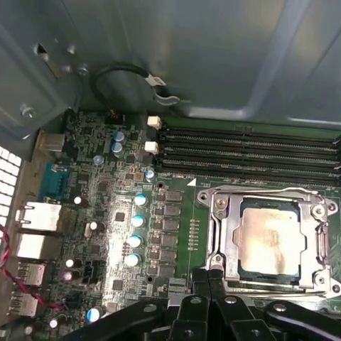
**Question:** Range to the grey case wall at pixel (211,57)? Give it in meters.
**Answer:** 0.162 m

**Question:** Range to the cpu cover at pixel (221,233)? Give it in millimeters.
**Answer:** 192 mm

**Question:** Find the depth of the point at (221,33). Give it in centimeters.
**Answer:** 14.3 cm

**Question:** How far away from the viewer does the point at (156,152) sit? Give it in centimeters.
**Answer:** 20.3 cm

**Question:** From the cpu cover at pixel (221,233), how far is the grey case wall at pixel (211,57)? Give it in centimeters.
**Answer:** 11.4 cm

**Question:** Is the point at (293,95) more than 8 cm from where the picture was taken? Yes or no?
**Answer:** yes

